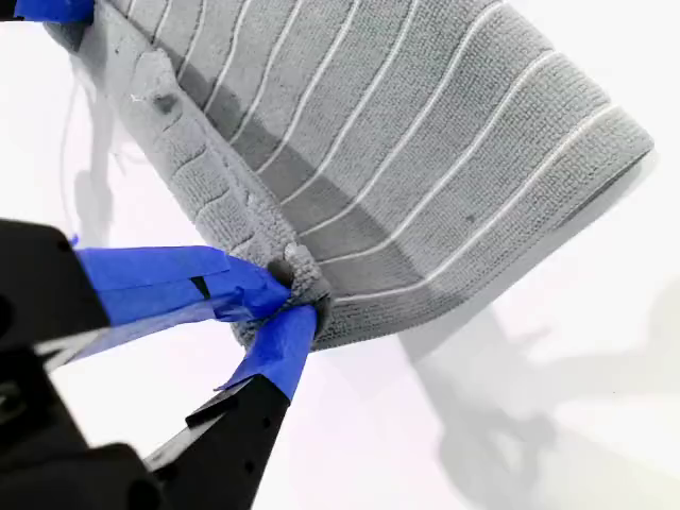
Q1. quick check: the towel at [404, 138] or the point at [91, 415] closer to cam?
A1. towel at [404, 138]

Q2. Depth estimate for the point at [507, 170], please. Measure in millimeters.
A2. 150

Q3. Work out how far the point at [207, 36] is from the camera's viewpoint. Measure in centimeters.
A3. 22.8

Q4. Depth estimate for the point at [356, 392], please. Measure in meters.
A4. 0.209

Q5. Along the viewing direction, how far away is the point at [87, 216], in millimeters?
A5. 310

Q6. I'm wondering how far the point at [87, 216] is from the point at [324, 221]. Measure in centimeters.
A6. 19.6

